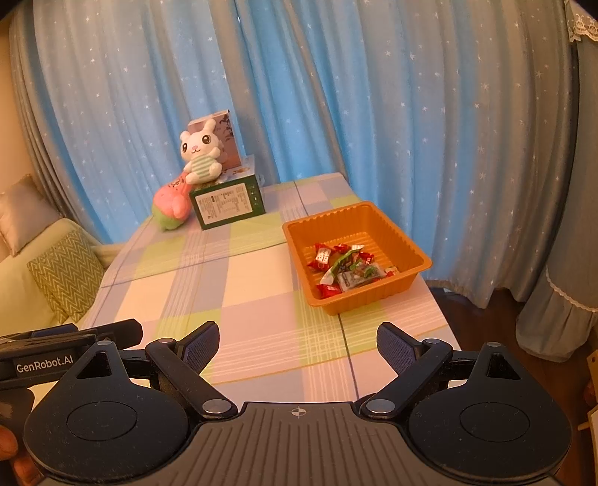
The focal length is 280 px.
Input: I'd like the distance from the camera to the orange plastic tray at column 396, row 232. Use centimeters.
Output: 52 cm.
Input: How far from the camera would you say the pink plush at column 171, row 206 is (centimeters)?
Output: 82 cm.
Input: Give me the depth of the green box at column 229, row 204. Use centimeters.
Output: 79 cm.
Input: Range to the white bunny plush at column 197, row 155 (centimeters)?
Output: 74 cm.
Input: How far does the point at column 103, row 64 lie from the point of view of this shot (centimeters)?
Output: 81 cm.
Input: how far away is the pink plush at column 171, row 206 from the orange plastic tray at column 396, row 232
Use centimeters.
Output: 67 cm.
